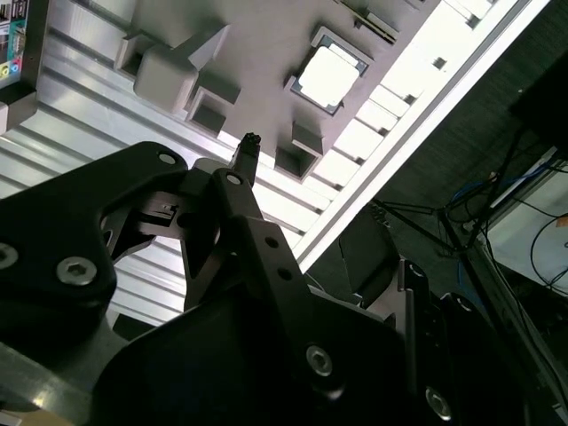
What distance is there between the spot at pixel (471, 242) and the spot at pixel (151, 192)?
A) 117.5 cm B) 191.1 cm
A

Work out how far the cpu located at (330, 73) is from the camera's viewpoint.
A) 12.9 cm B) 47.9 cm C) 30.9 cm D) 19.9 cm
C

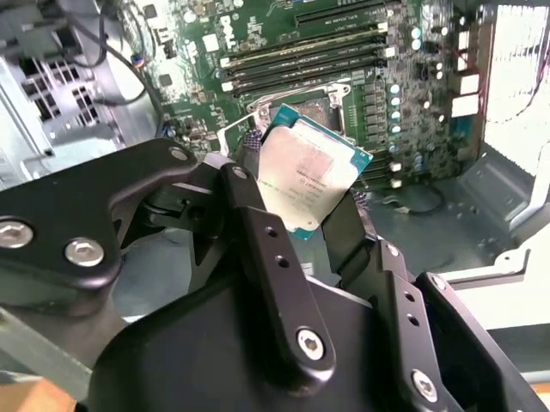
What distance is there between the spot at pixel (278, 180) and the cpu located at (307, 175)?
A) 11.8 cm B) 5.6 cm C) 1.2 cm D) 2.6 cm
C

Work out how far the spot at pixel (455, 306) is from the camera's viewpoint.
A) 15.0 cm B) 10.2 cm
B

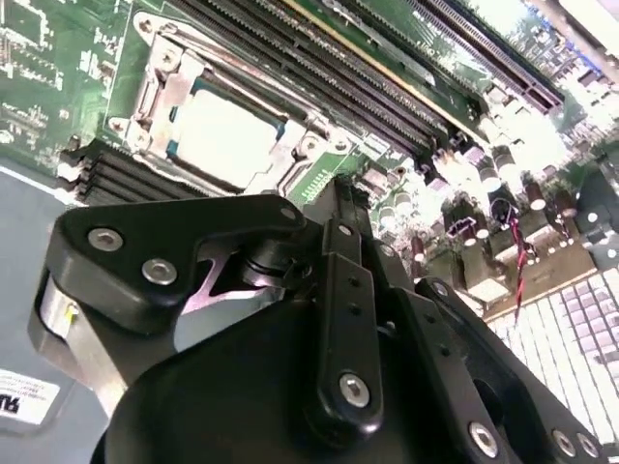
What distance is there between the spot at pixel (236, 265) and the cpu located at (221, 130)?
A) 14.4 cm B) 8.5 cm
B

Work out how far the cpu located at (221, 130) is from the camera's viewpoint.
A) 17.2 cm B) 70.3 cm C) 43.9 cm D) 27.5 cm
A

